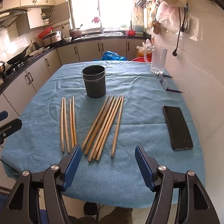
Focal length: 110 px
depth reading for the black phone at (x=177, y=127) (m): 0.275
point-to-point distance pixel (x=122, y=51)–pixel (x=79, y=63) (m): 0.964
the dark cylindrical holder at (x=94, y=81) z distance from camera (m): 0.328
